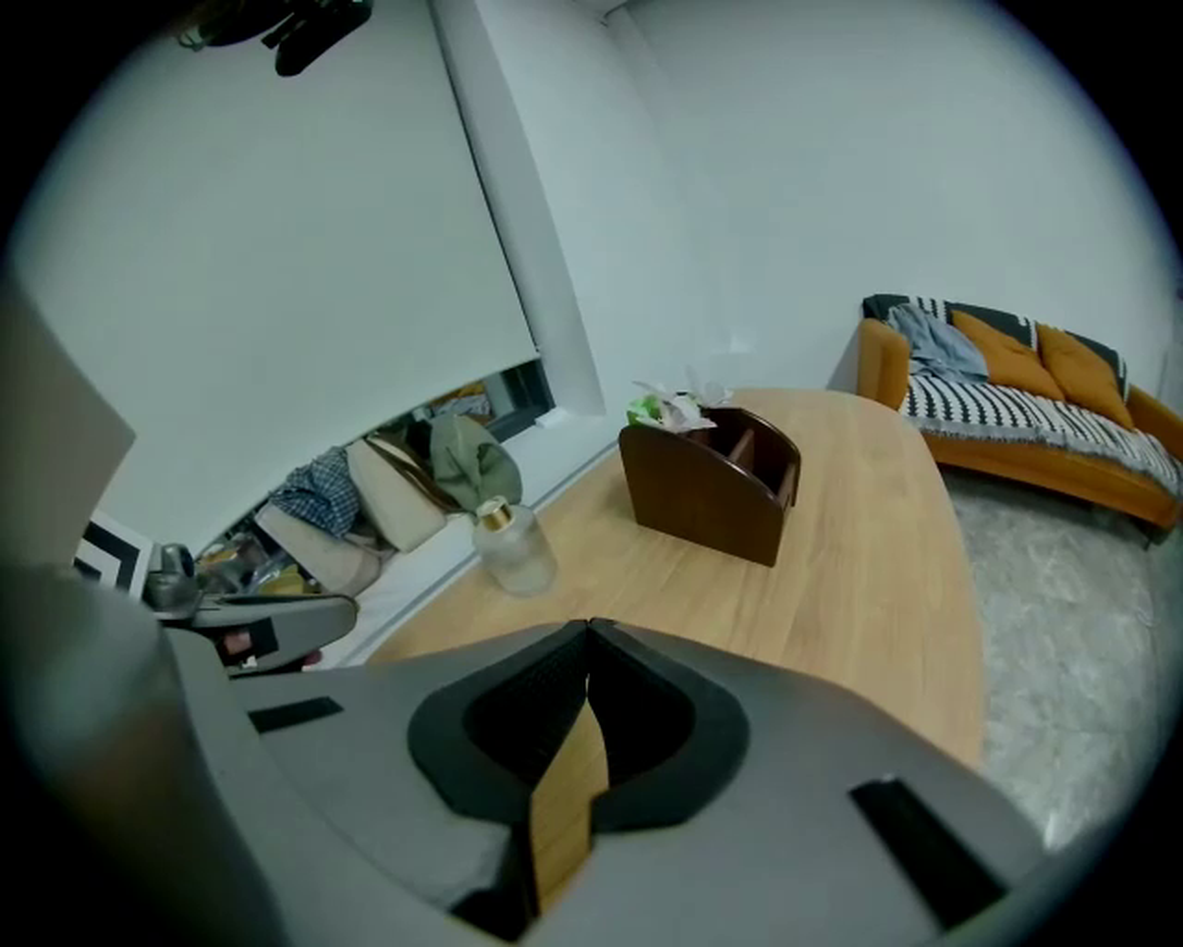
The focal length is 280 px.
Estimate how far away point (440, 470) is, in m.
0.58
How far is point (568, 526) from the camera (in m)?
0.36
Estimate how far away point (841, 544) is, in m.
0.21
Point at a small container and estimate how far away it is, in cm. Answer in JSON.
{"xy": [511, 544], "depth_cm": 25.3}
